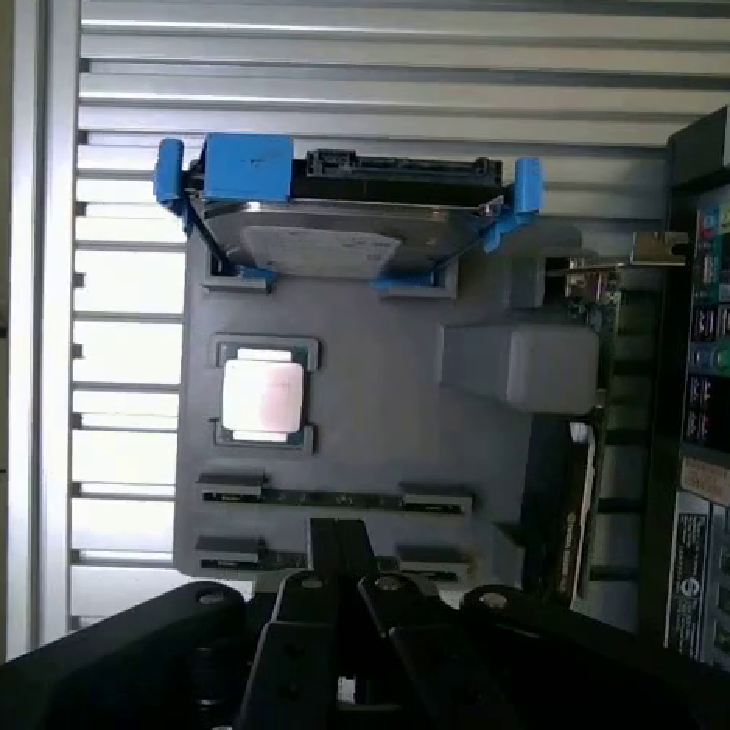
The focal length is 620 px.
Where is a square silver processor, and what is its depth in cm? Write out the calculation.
Pixel: (263, 391)
Endpoints: (221, 400), (302, 400)
Apparent span = 302 − 221 = 81 px
Physical span ≈ 4.3 cm
Depth = focal length × physical span ÷ apparent span = 620 × 4.3 ÷ 81 = 32.9 cm
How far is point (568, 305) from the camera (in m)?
0.293
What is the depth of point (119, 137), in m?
0.347
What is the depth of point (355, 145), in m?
0.344
